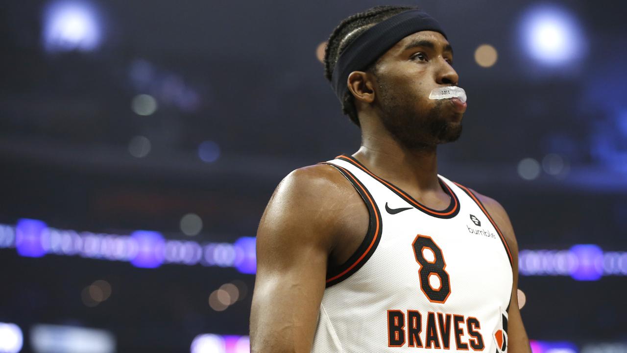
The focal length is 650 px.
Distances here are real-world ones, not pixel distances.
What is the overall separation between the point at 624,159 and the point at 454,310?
1449 cm

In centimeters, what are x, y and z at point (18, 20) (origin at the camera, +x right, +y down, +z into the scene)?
(-568, -300, 1253)

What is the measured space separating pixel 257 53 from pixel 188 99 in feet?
6.80

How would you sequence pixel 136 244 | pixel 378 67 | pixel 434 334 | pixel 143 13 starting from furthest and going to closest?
pixel 136 244 > pixel 143 13 > pixel 378 67 > pixel 434 334

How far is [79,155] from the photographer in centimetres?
1488

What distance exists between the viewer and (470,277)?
74.7 inches

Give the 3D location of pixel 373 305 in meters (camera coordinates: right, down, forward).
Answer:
(0.16, 0.35, 1.75)

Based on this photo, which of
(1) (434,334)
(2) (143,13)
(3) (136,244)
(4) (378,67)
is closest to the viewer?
(1) (434,334)

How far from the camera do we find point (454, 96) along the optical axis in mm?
2049

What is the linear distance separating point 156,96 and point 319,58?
12.7 feet

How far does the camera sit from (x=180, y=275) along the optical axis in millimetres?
15797

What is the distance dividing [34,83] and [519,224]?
38.3 ft

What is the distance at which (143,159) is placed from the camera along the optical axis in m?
15.4

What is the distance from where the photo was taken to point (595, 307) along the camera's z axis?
15.0 m

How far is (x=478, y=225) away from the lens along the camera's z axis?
210cm

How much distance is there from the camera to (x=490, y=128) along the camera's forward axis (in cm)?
1504

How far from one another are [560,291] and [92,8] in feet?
39.6

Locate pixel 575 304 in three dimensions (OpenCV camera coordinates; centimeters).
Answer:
(613, 299, 1519)

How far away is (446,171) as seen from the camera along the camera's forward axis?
15.6 metres

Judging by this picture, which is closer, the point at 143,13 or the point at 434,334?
the point at 434,334

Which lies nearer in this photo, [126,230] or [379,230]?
[379,230]

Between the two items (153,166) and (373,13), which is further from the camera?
(153,166)

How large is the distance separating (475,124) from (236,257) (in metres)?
6.38
